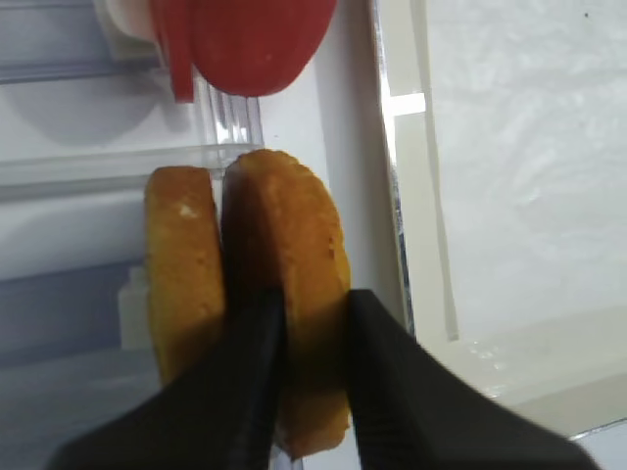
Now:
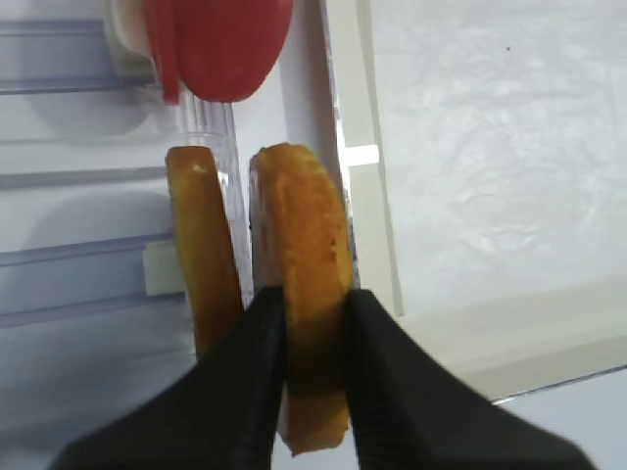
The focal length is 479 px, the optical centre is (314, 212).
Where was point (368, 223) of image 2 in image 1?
[418, 232]
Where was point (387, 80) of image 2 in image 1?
[442, 58]
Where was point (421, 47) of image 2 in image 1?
[483, 15]
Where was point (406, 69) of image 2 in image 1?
[464, 43]
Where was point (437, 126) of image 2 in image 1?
[500, 113]
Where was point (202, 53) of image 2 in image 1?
[221, 34]
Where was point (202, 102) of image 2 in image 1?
[220, 93]
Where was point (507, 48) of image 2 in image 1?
[585, 14]
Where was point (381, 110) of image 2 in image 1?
[434, 94]
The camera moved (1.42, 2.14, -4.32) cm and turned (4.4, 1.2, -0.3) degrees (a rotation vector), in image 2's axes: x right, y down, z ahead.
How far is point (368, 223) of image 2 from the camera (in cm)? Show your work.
In image 1: (418, 232)
Lens distortion: small
With the camera's turn undone = (418, 232) rotated by (-4.4, -1.2, 0.3) degrees = (408, 269)
Shift in y = 269 − 223 = 46 px
Pixels from centre = 269 − 212 = 57 px
Depth = (focal length × move down − pixels from centre × move ahead) ÷ shift = (479 × 2.14 − 57 × (-4.32)) ÷ 46 = (1025.06 − (-246.24)) ÷ 46 = 1271.3 ÷ 46 = 27.6 cm
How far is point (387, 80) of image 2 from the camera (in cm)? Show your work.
In image 1: (442, 58)
Lens distortion: small
With the camera's turn undone = (442, 58) rotated by (-4.4, -1.2, 0.3) degrees = (429, 99)
Shift in x = 429 − 387 = 42 px
Pixels from centre = 429 − 314 = 115 px
Depth = (focal length × move right − pixels from centre × move ahead) ÷ shift = (479 × 1.42 − 115 × (-4.32)) ÷ 42 = (680.18 − (-496.8)) ÷ 42 = 1176.98 ÷ 42 = 28.0 cm
